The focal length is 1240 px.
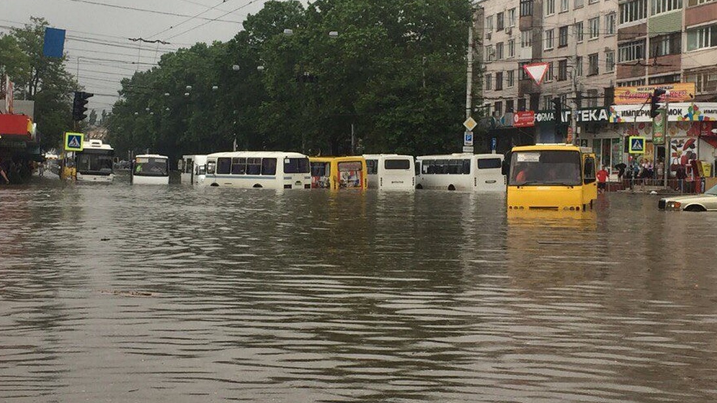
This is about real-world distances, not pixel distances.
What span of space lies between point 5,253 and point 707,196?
92.8ft

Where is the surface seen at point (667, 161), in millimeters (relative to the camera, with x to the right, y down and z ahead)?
(17121, -2242, 69056)

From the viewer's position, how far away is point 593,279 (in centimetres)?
1501

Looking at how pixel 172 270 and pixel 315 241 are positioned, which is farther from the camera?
pixel 315 241

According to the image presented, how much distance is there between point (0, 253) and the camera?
1801 cm

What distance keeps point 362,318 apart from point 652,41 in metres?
69.2

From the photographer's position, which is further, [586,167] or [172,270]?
[586,167]

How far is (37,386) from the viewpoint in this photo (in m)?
7.29

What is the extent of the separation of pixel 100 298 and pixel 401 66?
67.2 m

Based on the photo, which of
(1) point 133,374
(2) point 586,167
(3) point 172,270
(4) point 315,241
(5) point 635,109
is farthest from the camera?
(5) point 635,109

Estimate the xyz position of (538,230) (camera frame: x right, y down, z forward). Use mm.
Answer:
(3801, 621, 26323)

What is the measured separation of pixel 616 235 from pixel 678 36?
51.6 meters

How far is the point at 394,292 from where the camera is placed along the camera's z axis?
517 inches

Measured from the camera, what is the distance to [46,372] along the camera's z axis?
781 centimetres

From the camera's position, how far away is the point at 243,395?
712cm

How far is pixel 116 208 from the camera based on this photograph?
118 ft

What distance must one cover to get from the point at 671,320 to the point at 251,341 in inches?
157

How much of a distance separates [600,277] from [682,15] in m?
61.0

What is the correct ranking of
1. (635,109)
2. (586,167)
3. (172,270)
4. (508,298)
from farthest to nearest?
1. (635,109)
2. (586,167)
3. (172,270)
4. (508,298)

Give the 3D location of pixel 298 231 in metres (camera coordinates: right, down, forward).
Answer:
(-1.20, 0.60, 24.94)

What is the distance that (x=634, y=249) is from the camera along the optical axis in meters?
20.9

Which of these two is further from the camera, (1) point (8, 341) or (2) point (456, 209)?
(2) point (456, 209)

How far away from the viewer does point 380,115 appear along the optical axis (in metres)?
78.8
